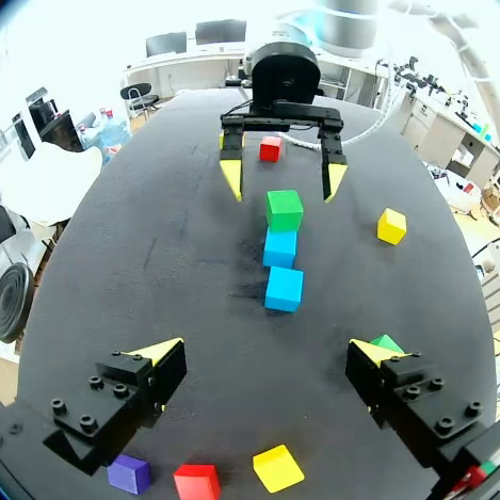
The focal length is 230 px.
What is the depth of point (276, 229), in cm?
22.0
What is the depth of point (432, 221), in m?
0.303
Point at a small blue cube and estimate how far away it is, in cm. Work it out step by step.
Position in the image: (284, 288)
Edge pixels: (281, 310), (288, 268)
Apparent size = √((288 - 281)² + (310 - 268)²) = 43 px
True size ≈ 3.9 cm
Distance = focal length · true size / apparent size = 230 · 3.9 / 43 = 20.9 cm
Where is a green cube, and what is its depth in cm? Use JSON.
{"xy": [284, 205], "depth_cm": 20.5}
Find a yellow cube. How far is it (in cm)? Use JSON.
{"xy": [393, 223], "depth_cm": 24.4}
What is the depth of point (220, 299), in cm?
21.5
